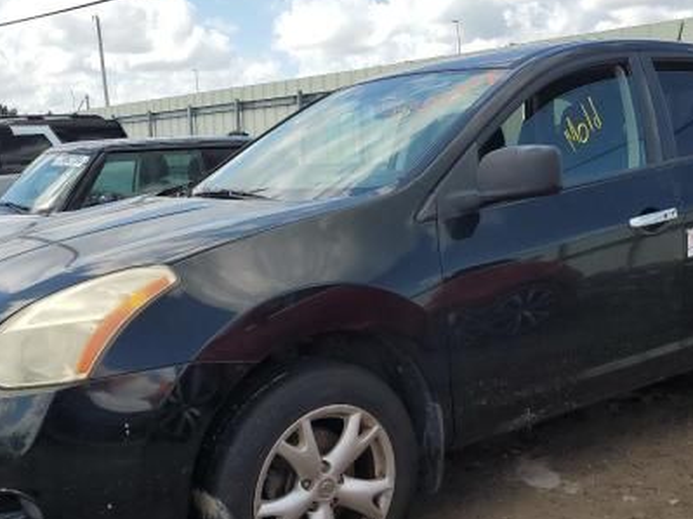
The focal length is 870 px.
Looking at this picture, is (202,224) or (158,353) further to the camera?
(202,224)

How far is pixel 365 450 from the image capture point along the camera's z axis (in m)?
2.75

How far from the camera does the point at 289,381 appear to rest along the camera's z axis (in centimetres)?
258

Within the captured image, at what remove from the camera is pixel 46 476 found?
2325mm

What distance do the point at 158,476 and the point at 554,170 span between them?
1.59 m

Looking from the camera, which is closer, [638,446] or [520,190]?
[520,190]

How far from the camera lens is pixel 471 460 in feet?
12.7

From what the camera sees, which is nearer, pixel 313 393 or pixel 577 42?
pixel 313 393

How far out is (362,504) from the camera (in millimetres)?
2720

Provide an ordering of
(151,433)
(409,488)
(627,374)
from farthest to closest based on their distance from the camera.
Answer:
(627,374), (409,488), (151,433)

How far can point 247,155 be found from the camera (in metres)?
4.05

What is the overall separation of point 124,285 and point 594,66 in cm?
216

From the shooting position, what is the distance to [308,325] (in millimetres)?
2625

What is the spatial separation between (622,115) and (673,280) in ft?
2.35

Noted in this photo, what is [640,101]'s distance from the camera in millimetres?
3668

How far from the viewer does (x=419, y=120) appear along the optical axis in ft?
10.9

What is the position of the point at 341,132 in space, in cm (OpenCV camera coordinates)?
(-2, -52, 365)

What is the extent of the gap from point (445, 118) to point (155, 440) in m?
1.59

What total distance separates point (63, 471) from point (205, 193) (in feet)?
5.19

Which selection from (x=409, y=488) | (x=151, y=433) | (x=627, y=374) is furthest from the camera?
(x=627, y=374)

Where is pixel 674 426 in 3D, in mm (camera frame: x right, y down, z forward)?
(1595, 809, 4138)

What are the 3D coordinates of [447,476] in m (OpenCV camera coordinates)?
(0.44, 0.94, 3.72)

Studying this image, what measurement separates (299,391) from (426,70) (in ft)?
5.91
